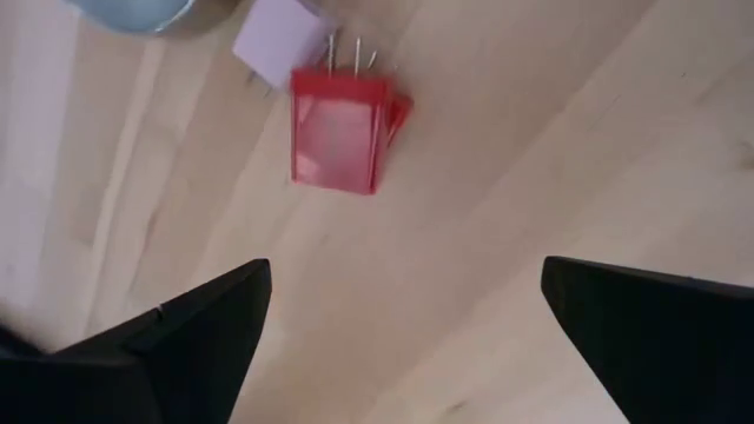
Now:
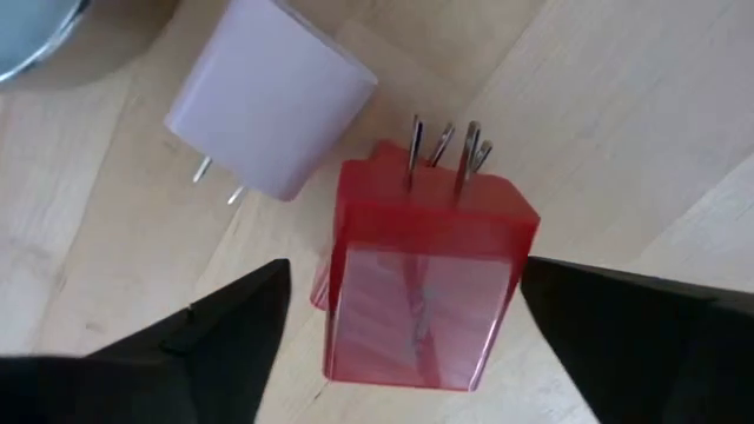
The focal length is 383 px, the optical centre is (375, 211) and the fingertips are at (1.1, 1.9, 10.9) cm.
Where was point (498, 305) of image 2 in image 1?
[368, 129]
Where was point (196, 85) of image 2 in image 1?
[244, 27]
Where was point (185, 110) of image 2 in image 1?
[239, 40]
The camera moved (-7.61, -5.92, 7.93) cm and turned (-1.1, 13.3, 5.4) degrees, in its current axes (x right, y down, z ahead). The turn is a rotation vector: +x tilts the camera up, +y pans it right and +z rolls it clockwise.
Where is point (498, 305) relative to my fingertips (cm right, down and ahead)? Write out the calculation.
Match in image 1: (368, 129)
Lens distortion: small
Without the rotation = (368, 129) rotated by (1.1, -13.3, -5.4) degrees = (268, 124)
Shift in x = 268 − 498 = -230 px
Pixels from centre = 268 − 375 = -107 px
Depth = (focal length × move right − pixels from centre × move ahead) / shift = (383 × (-7.61) − (-107) × 7.93) / (-230) = (-2914.63 − (-848.51)) / (-230) = -2066.12 / (-230) = 9.0 cm
Right of the camera = (x − centre x) × depth / focal length = (498 − 375) × 9.0 / 383 = 2.9 cm
Down from the camera = (y − centre y) × depth / focal length = (305 − 211) × 9.0 / 383 = 2.2 cm
From the fingertips = (right, down, depth) − fingertips = (2.9, 2.2, 9.0) − (1.1, 1.9, 10.9) = (1.8, 0.3, -1.9) cm
Would the fingertips close on that exact spot? yes
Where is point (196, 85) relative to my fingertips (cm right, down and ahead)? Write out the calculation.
Match in image 1: (244, 27)
Lens distortion: small
Without the rotation = (244, 27) rotated by (1.1, -13.3, -5.4) degrees = (112, 14)
Shift in x = 112 − 196 = -84 px
Pixels from centre = 112 − 375 = -263 px
Depth = (focal length × move right − pixels from centre × move ahead) / shift = (383 × (-7.61) − (-263) × 7.93) / (-84) = (-2914.63 − (-2085.59)) / (-84) = -829.04 / (-84) = 9.9 cm
Right of the camera = (x − centre x) × depth / focal length = (196 − 375) × 9.9 / 383 = -4.6 cm
Down from the camera = (y − centre y) × depth / focal length = (85 − 211) × 9.9 / 383 = -3.3 cm
From the fingertips = (right, down, depth) − fingertips = (-4.6, -3.3, 9.9) − (1.1, 1.9, 10.9) = (-5.7, -5.2, -1.0) cm
Would the fingertips close on that exact spot? no
